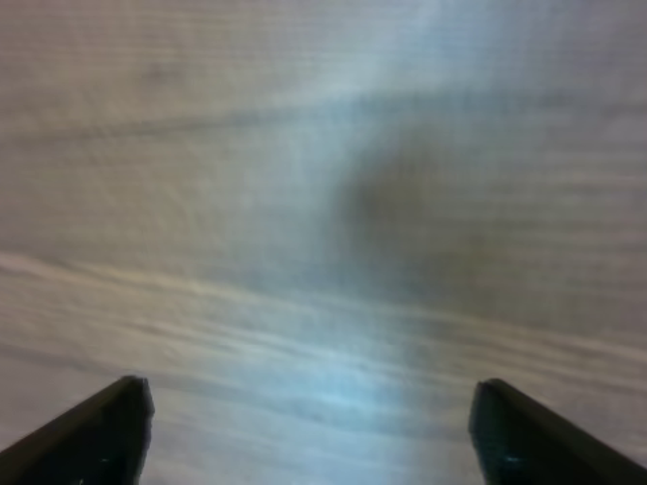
1. Depth to the point at x=520, y=338, please.
Around 243 millimetres.
2. How far is the point at x=240, y=119 from me, looking through this camera?
Around 234 millimetres.
3. Which one's nearer, the point at x=20, y=131 or the point at x=441, y=113?
The point at x=441, y=113.
4. What's the length of the vector from the point at x=635, y=318 to the point at x=535, y=163?
Around 98 millimetres.
5. From where this photo was taken, how far away is the point at x=535, y=163?
Around 218 millimetres.
6. For this image, is the point at x=635, y=318 less than 110 millimetres away from the camera? Return a boolean.
False
